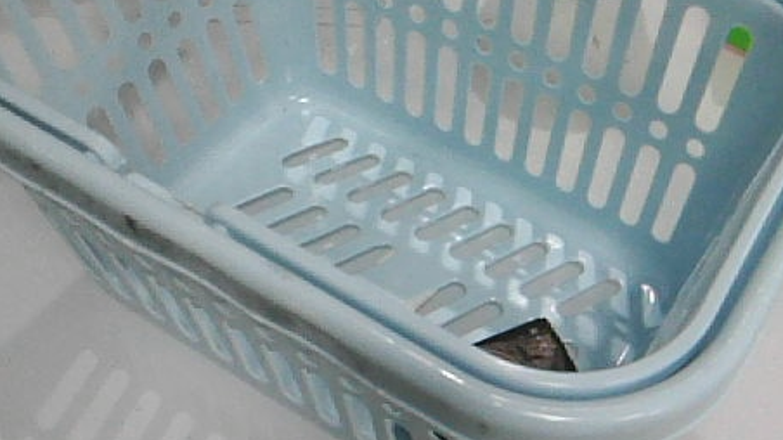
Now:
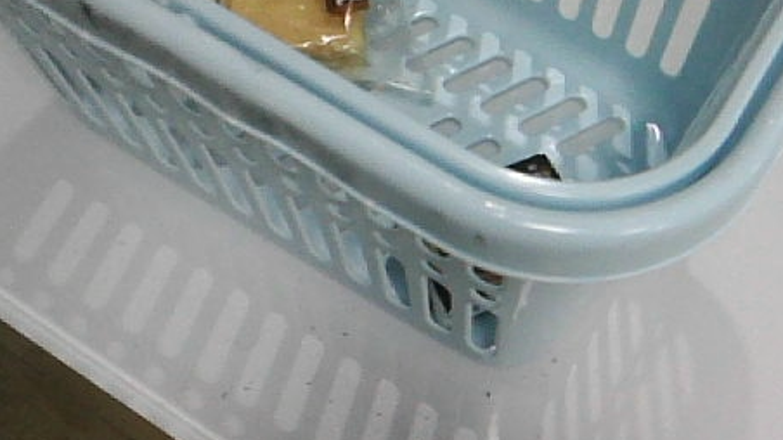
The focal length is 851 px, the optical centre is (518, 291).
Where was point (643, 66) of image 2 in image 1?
[636, 232]
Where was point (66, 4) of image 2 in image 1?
[112, 217]
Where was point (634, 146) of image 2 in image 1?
[630, 306]
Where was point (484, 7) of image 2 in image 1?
[487, 179]
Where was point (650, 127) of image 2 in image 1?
[644, 288]
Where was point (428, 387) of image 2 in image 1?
out of view
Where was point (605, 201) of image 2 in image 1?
[599, 391]
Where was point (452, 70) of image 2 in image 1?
[458, 237]
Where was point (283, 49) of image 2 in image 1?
[305, 255]
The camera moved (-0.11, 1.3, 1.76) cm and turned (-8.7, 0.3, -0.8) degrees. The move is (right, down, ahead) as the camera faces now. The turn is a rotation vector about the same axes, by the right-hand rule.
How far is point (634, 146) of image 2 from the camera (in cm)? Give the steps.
Match in image 1: (630, 306)
Lens distortion: small
With the camera's turn undone = (630, 306) rotated by (8.7, -0.3, 0.8) degrees = (627, 178)
Shift in y = 178 - 146 = 32 px
Pixels from centre = 178 - 291 = -113 px
Depth = (focal length * move down - pixels from centre * move ahead) / shift = (851 * 1.3 - (-113) * 1.76) / 32 = (1106.3 - (-198.88)) / 32 = 1305.18 / 32 = 40.8 cm
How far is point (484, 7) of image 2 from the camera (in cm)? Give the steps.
Match in image 1: (487, 179)
Lens distortion: small
With the camera's turn undone = (487, 179) rotated by (8.7, -0.3, 0.8) degrees = (484, 43)
Shift in y = 43 - 7 = 36 px
Pixels from centre = 43 - 291 = -248 px
Depth = (focal length * move down - pixels from centre * move ahead) / shift = (851 * 1.3 - (-248) * 1.76) / 36 = (1106.3 - (-436.48)) / 36 = 1542.78 / 36 = 42.9 cm
